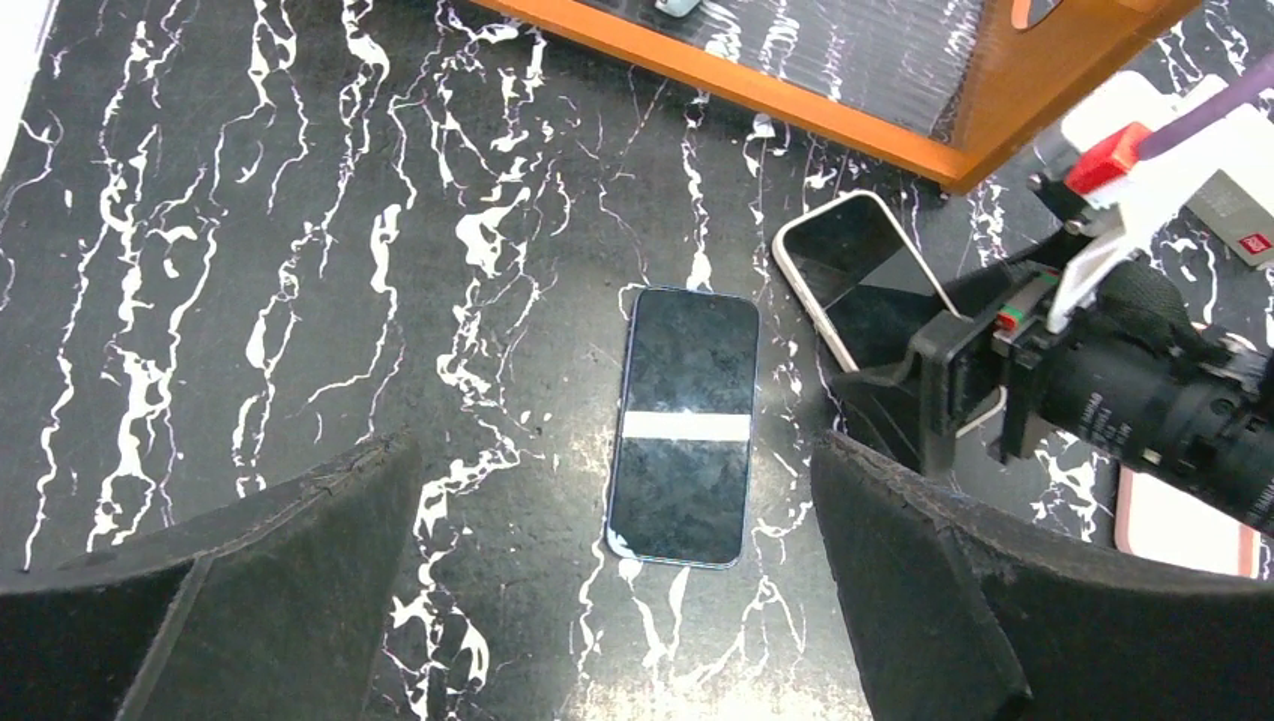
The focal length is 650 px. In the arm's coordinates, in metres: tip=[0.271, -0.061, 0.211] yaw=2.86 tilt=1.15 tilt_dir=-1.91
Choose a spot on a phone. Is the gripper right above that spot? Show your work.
Phone: pixel (682, 443)
Going straight down, the gripper lands at: (573, 501)
Offset right in the picture ≈ 0.057 m
Offset up in the picture ≈ 0.031 m
Picture right, in the arm's axes = (cos(yaw), sin(yaw)) = (cos(2.86), sin(2.86)) = (-0.961, 0.278)
Picture up, in the arm's axes = (-sin(yaw), cos(yaw)) = (-0.278, -0.961)
Move = offset right × picture right + offset up × picture up = 0.057 × (-0.961, 0.278) + 0.031 × (-0.278, -0.961) = (-0.063, -0.014) m
New position = tip + move = (0.271, -0.061) + (-0.063, -0.014) = (0.208, -0.075) m
Distance to move = √((-0.063)² + (-0.014)²) = 0.065 m
Lined up (within 0.02 m)? 0.065 ≥ 0.02, so no
